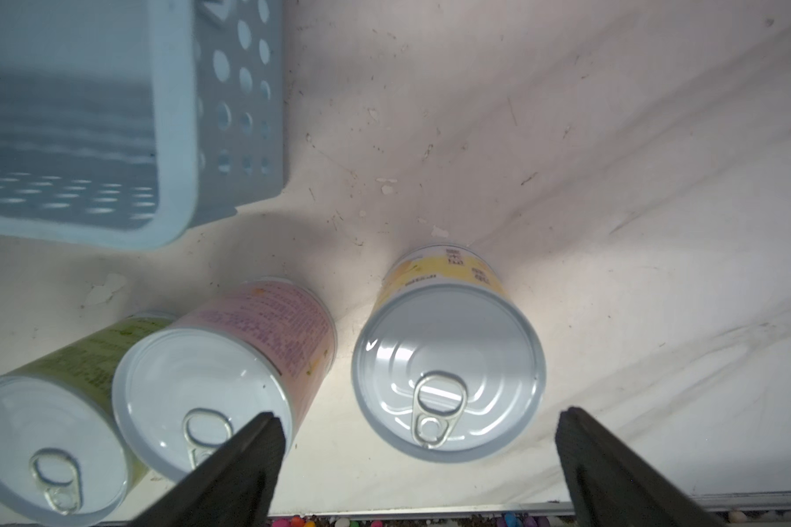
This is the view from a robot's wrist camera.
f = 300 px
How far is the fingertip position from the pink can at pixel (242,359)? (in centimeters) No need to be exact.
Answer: 7
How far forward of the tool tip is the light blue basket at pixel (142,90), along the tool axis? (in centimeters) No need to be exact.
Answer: 11
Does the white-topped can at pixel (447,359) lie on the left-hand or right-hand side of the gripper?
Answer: right
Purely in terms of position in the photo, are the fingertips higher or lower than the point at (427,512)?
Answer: higher
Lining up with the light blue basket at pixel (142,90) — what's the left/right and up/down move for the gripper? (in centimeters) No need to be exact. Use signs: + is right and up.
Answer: [-14, 9]
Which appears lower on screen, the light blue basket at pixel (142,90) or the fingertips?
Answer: the fingertips
